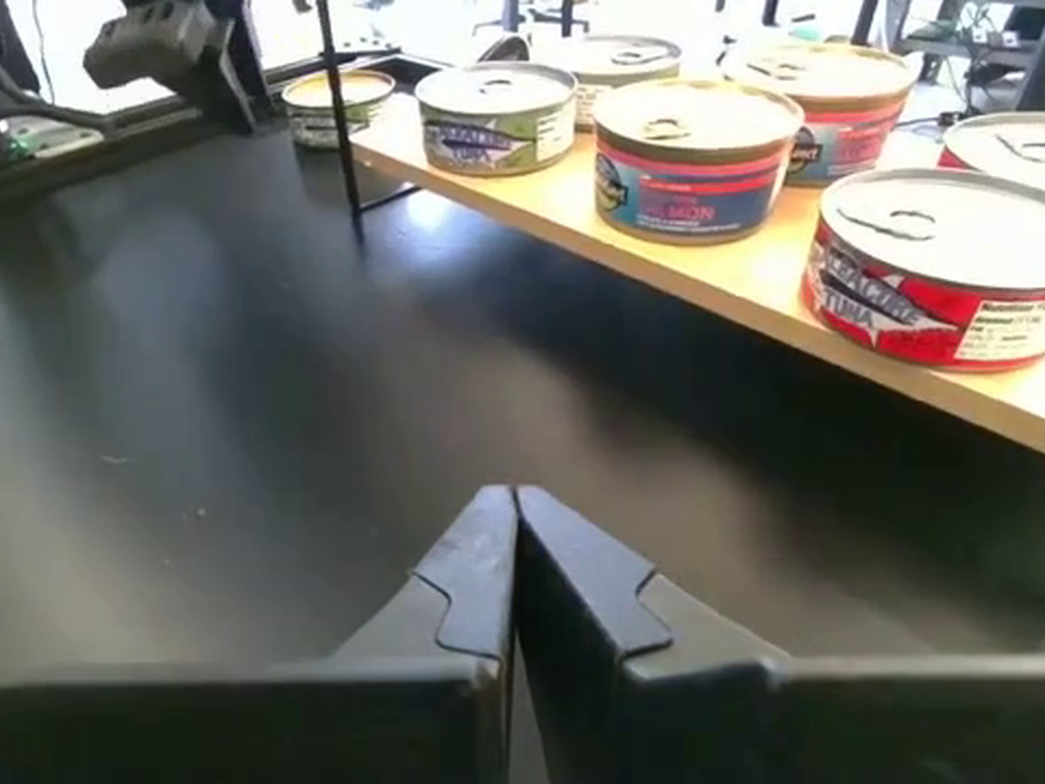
Question: What's the camera's distance to the green-labelled tin near (495, 105) (cm)?
Answer: It's 34.9cm away.

Question: 20cm of clearance, enough for the gold-lidded tin near (689, 166)? True or false?
Answer: true

